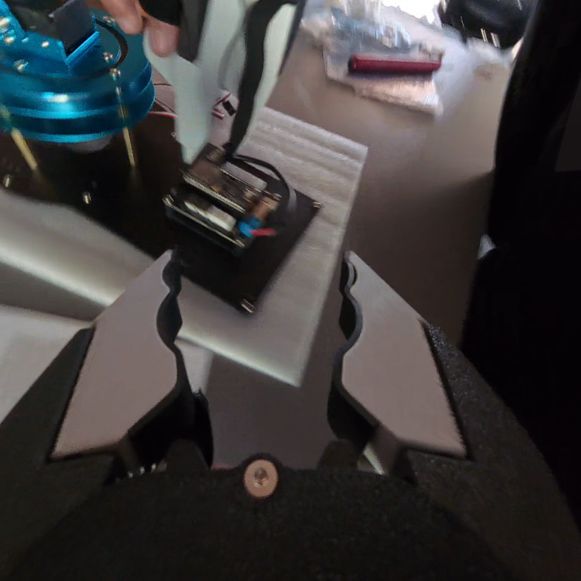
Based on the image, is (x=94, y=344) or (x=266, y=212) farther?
(x=266, y=212)

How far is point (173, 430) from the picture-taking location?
70 mm

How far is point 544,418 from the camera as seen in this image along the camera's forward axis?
24.8cm

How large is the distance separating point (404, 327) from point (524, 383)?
231 mm

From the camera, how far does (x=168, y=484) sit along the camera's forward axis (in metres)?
0.05

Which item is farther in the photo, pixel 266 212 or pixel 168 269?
pixel 266 212

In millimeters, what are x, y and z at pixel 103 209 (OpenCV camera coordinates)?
(-140, -61, 214)

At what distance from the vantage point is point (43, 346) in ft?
0.57

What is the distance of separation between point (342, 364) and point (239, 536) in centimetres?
4.3

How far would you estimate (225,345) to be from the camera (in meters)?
0.20

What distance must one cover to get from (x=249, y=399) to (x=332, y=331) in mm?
78

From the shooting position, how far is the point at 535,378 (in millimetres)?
254

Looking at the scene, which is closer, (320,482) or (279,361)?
(320,482)

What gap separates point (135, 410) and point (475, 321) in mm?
290

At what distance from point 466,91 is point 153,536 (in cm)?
64.8

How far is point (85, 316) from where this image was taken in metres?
0.19

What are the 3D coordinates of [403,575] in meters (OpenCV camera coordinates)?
(0.015, 0.039, 0.044)

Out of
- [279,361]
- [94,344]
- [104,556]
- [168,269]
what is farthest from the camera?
[279,361]

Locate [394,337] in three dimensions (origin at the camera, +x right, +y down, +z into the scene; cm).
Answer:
(2.8, 1.3, 8.9)

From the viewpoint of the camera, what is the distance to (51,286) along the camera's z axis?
19.0 cm

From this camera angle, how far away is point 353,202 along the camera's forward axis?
30.4 centimetres

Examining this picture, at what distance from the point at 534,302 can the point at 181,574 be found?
0.981 ft

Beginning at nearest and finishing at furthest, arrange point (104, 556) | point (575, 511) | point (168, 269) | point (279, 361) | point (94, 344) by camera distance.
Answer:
point (104, 556), point (94, 344), point (168, 269), point (279, 361), point (575, 511)
